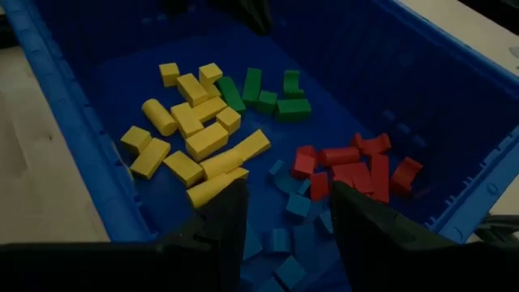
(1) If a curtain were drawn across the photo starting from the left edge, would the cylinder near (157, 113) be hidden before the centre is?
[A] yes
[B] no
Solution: A
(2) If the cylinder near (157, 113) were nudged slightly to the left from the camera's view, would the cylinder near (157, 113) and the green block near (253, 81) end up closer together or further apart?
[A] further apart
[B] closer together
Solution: A
